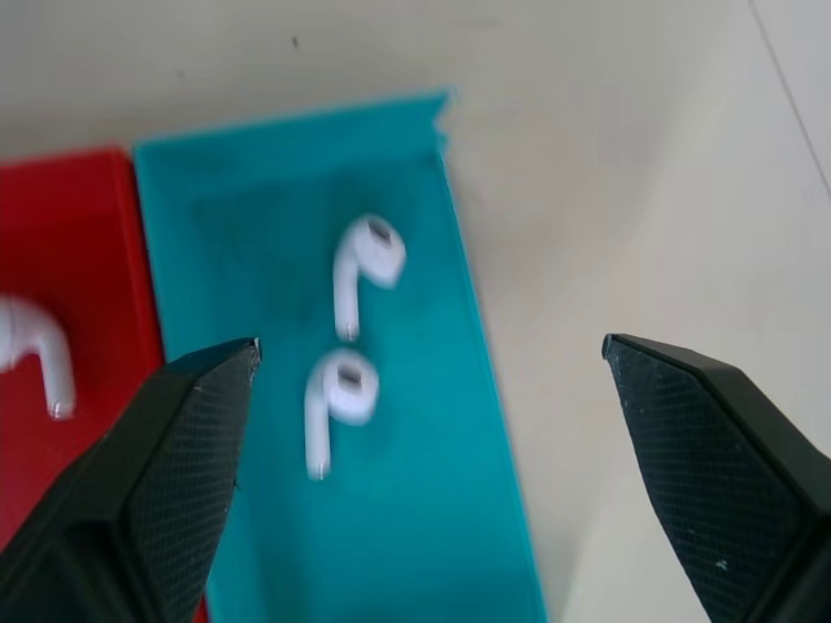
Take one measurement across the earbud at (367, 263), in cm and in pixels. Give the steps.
True size ≈ 4.0 cm
Opposite edges: (337, 334), (385, 222)
Size in pixels = sqrt((385 - 337)^2 + (334 - 222)^2) = 122 px
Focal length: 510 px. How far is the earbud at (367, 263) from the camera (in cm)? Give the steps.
Distance = focal length * true size / size in pixels = 510 * 4.0 / 122 = 16.7 cm
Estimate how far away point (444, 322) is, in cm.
17.8
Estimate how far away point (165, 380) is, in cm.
7.3
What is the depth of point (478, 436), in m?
0.173
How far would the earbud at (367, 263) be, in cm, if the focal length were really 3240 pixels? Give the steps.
Distance = focal length * true size / size in pixels = 3240 * 4.0 / 122 = 106.2 cm
